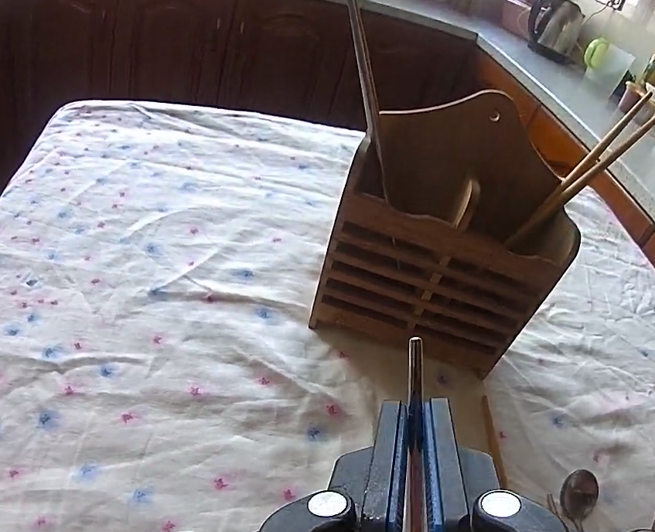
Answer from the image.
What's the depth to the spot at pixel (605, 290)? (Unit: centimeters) 47.6 centimeters
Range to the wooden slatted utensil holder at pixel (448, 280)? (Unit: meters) 0.298 meters
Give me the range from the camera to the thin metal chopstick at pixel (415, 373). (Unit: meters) 0.150 meters
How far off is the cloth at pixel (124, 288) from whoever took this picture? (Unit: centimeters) 32.9 centimeters
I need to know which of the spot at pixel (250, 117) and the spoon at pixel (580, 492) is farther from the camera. the spot at pixel (250, 117)
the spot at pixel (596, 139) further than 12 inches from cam yes
